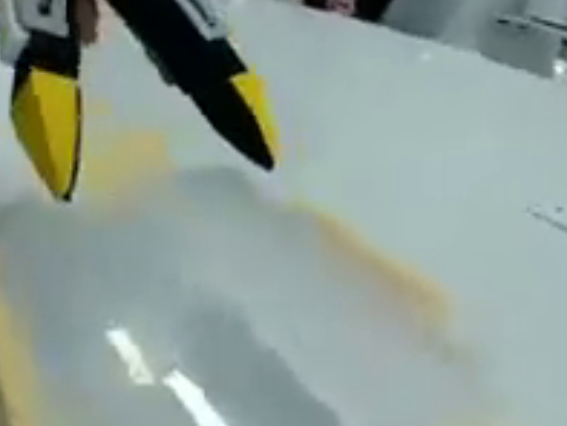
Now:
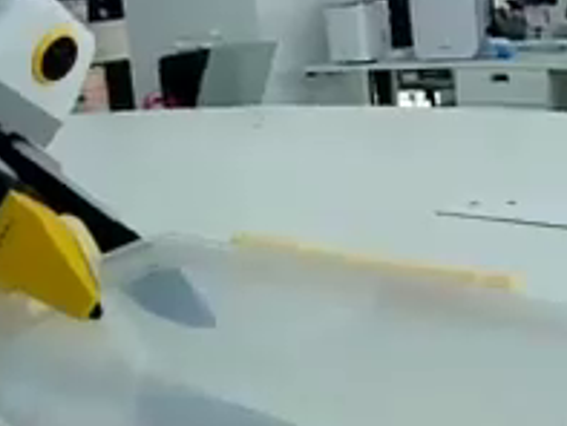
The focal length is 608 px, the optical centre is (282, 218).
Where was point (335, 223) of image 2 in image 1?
[433, 184]
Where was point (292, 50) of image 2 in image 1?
out of view
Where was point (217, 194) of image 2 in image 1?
[348, 120]
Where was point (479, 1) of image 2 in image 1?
out of view
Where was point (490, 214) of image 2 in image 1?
out of view
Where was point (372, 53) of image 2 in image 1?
out of view
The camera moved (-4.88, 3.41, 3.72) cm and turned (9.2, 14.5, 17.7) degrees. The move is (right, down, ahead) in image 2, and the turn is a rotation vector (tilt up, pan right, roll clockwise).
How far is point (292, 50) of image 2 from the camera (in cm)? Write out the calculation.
In image 1: out of view, so can't triangulate
Depth ≈ 322.9 cm
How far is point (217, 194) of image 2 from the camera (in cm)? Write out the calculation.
In image 1: (348, 120)
Lens distortion: small
Corrected for the turn = (348, 120) rotated by (-9.2, -14.5, -17.7) degrees = (178, 225)
Shift in x = 178 − 217 = -39 px
Pixels from centre = 178 − 282 = -104 px
Depth = (focal length × move right − pixels from centre × move ahead) / shift = (608 × (-4.88) − (-104) × 3.72) / (-39) = (-2967.04 − (-386.88)) / (-39) = -2580.16 / (-39) = 66.2 cm
